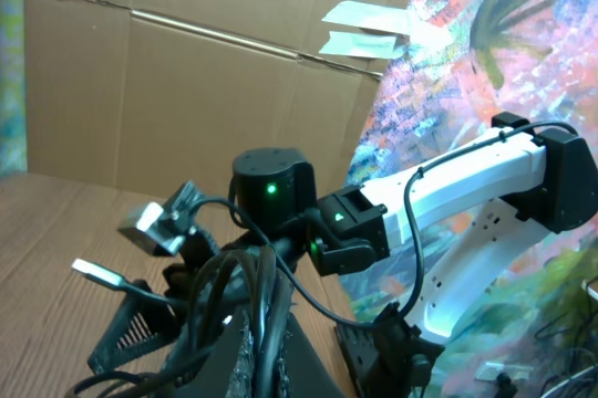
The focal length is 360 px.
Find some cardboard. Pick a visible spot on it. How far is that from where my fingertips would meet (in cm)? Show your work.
Where the fingertips would meet: at (266, 326), depth: about 9.5 cm
Cardboard: at (176, 83), depth: about 84.1 cm
Forward = object depth - fingertip depth = 84.1 - 9.5 = 74.6 cm
Right of the fingertips: about -21.8 cm
Down from the fingertips: about -30.5 cm
Straight-line distance = sqrt(forward^2 + right^2 + down^2) = sqrt(74.6^2 + (-21.8)^2 + (-30.5)^2) = 83.5 cm
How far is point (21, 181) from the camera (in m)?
0.845
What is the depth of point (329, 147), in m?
0.949
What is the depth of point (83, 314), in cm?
55.9
